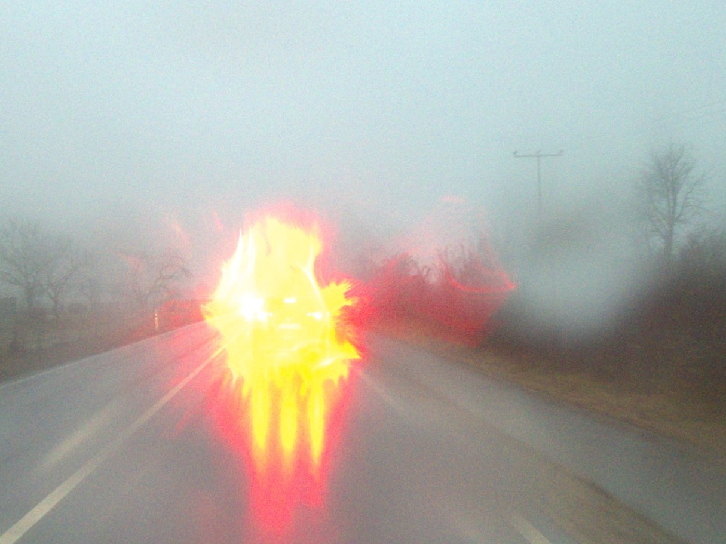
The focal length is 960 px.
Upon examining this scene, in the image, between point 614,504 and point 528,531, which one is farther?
point 614,504

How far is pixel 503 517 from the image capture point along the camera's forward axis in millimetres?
7181

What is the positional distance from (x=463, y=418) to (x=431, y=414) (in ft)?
2.78

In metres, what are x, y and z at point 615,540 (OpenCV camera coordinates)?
(1.75, 1.78, 6.77)

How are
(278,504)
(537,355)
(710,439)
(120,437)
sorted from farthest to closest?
(537,355) → (710,439) → (120,437) → (278,504)

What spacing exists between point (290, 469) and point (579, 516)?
14.7m

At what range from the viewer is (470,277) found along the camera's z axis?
125 feet

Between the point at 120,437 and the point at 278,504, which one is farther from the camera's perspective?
the point at 120,437

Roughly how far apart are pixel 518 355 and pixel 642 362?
6.75 metres

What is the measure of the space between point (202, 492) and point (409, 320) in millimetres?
41746

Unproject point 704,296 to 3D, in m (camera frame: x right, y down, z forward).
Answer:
(5.54, 0.38, 16.06)

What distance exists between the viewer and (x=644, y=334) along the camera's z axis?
1719cm

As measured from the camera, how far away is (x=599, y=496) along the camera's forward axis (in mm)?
8467

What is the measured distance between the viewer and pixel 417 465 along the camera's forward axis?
897cm

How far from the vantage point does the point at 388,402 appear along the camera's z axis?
50.0ft

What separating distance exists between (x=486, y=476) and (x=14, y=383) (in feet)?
41.5

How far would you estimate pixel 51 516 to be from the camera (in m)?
6.73

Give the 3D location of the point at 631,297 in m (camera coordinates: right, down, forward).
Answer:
(5.32, 0.47, 19.51)

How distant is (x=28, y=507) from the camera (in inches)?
257

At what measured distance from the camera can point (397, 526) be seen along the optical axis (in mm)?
6630

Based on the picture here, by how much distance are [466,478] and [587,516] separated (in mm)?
1297

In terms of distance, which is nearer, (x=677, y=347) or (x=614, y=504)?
(x=614, y=504)

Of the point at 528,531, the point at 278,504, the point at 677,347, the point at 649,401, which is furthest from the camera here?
the point at 649,401
